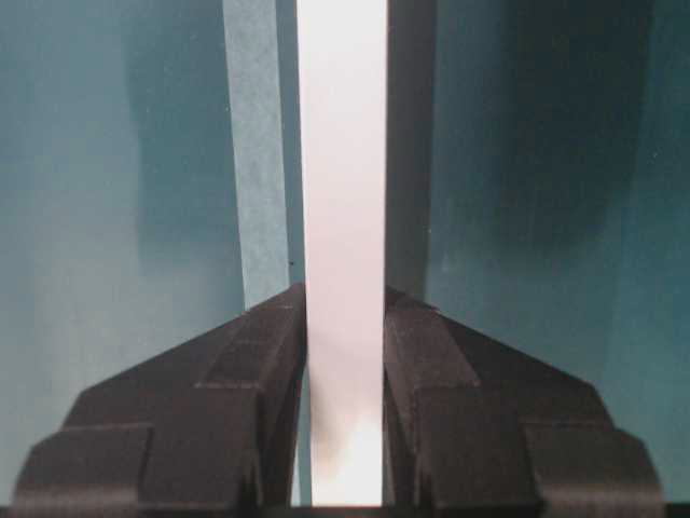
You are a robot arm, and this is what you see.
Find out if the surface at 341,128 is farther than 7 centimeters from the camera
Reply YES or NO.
YES
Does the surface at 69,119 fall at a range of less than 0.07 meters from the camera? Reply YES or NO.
NO
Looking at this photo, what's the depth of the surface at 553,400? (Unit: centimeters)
Its depth is about 8.6 centimeters.
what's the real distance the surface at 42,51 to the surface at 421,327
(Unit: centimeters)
It's about 9.4 centimeters.
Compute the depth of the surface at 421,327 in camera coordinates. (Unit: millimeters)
Estimated at 121 millimeters.
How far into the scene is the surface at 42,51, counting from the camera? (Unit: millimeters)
About 142 millimeters from the camera.
